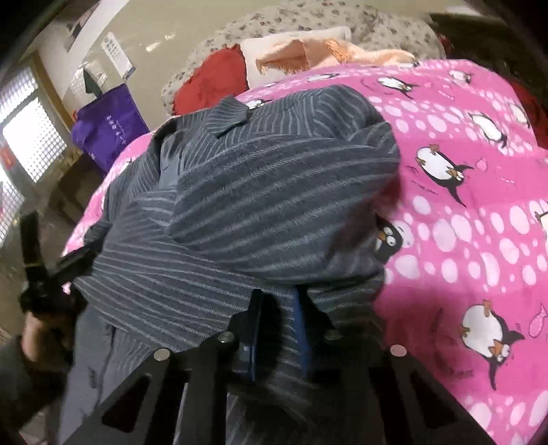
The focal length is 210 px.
The estimated distance from the purple fabric bag at (110, 134) to the point at (353, 217) is eighty-five centimetres.
Between the red cushion at (209, 86) and the purple fabric bag at (110, 134), the more distant from the lens is the red cushion.
Of the point at (411, 343) and the point at (371, 123), nearest the camera position is the point at (411, 343).
In this image, the depth of the point at (227, 116) is roughly twenty-one centimetres.
The distance between the lens and the point at (446, 248) is eleven centimetres.
The camera is separated from the point at (430, 277) by ten centimetres.
Measured from the camera, the point at (353, 217) is ten centimetres away.
The camera sees the point at (221, 323) at a depth of twelve centimetres.
